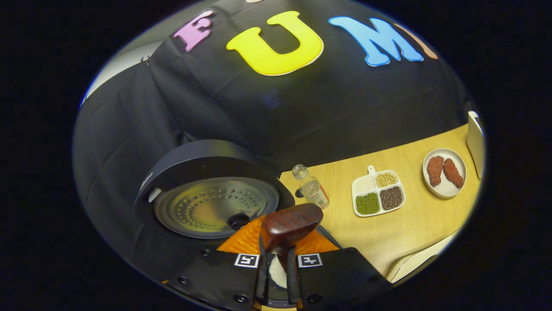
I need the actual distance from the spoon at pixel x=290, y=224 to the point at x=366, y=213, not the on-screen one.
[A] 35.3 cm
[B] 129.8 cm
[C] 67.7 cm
A
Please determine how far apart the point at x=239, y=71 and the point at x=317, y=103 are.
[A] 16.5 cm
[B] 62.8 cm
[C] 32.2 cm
C
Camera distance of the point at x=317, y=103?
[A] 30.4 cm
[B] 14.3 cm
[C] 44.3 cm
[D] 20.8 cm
C
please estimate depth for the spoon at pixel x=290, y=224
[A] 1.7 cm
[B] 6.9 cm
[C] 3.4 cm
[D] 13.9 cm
B
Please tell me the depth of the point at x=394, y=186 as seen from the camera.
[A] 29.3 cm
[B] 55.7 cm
A
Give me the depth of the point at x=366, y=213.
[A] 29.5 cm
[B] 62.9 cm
A
